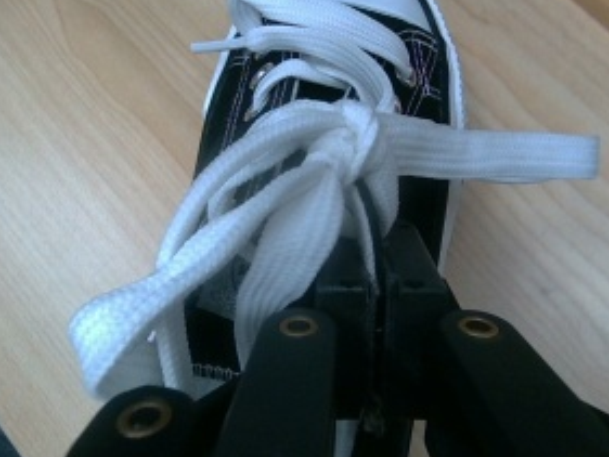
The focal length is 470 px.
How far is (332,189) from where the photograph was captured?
9.8 centimetres

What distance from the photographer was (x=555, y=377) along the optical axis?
0.060 metres

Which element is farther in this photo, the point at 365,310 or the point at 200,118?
the point at 200,118

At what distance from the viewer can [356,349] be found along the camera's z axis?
0.266 feet

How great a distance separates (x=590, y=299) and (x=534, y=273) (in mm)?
23

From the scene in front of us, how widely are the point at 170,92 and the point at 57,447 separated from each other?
14.9 centimetres

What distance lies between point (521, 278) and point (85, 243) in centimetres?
17.4

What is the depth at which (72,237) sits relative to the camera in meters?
0.195

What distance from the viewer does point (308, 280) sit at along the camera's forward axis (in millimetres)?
94

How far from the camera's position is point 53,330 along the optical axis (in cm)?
18.7

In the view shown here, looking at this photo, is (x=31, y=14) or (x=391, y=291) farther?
(x=31, y=14)

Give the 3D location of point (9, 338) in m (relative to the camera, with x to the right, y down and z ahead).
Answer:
(-0.117, 0.044, 0.188)

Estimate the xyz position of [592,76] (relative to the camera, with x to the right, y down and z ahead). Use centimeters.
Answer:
(12.2, -6.4, 19.6)

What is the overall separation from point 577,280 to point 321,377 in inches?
6.11

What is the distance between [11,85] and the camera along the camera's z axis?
8.32 inches

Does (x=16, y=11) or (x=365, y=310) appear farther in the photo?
(x=16, y=11)

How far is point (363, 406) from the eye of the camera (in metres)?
0.083
